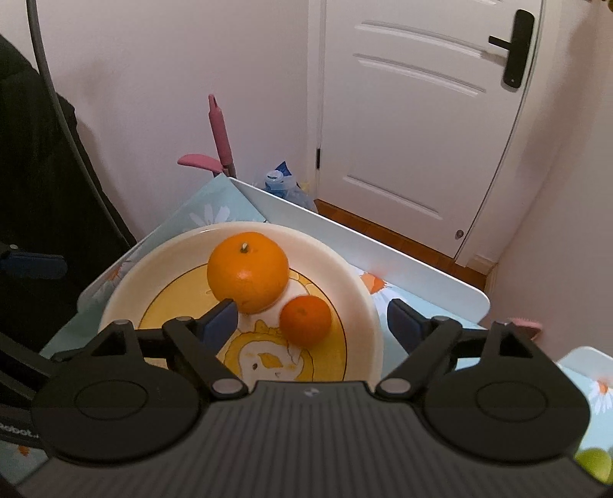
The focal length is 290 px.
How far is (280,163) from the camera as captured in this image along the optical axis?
3.936ft

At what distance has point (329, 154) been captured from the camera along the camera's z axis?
4.177 feet

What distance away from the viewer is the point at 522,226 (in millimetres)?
896

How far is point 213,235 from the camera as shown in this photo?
23.6 cm

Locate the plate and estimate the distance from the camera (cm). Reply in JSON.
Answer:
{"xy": [359, 302], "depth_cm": 19.2}

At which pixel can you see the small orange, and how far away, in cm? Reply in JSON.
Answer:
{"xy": [305, 319], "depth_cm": 18.0}

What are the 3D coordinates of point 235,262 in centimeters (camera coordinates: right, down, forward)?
(-5.1, 1.7, 18.8)

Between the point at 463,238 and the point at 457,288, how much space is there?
109.7cm

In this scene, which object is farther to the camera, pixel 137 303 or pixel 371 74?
pixel 371 74

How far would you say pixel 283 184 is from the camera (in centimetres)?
83.3

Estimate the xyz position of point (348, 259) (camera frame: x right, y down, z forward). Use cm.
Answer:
(3.3, 2.0, 24.6)

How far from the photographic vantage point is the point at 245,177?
1035mm

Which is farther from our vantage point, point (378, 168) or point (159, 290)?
point (378, 168)

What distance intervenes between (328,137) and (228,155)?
878 mm

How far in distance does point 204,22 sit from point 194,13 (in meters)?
0.045

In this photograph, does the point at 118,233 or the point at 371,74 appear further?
the point at 371,74

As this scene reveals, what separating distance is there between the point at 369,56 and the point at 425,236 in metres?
0.821

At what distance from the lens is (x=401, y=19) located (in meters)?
0.720

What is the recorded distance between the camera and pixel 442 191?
1.065m
